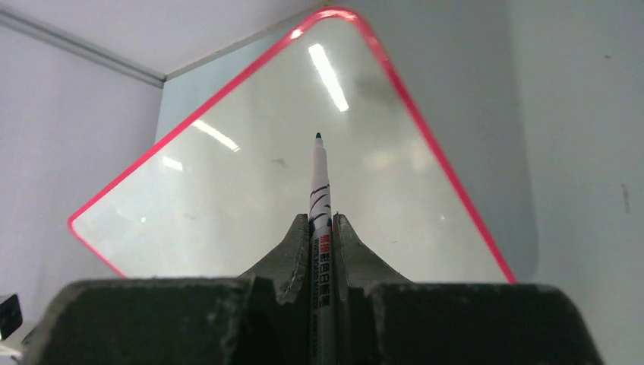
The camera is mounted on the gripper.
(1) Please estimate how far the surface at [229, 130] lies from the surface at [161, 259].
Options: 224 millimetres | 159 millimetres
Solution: 224 millimetres
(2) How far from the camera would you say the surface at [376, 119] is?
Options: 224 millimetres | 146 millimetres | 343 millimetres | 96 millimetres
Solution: 224 millimetres
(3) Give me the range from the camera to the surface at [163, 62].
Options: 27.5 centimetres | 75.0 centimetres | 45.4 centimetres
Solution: 75.0 centimetres
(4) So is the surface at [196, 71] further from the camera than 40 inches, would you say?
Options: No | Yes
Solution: No
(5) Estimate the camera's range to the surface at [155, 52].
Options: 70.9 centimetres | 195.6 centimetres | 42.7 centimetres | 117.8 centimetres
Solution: 70.9 centimetres
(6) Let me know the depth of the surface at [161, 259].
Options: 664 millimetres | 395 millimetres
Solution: 395 millimetres
